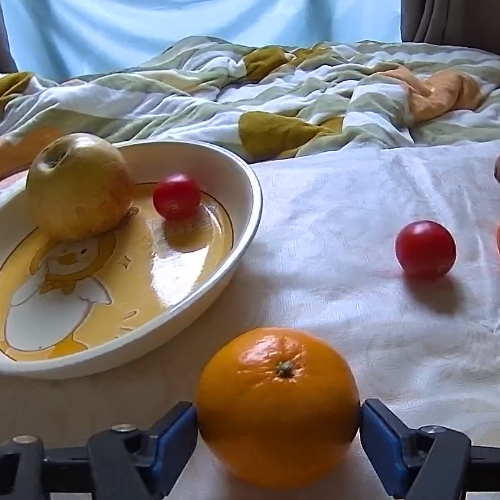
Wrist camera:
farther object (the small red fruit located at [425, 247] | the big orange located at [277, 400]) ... the small red fruit
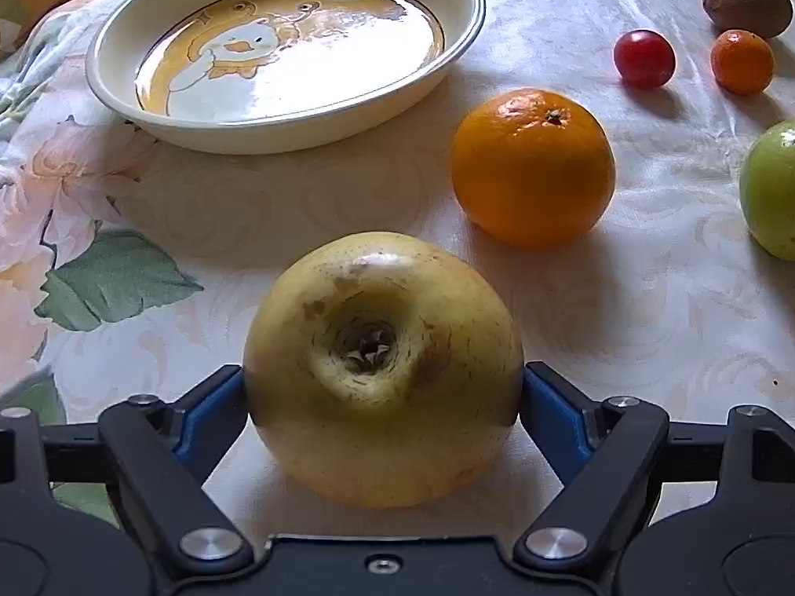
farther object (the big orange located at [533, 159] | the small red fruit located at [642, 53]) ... the small red fruit
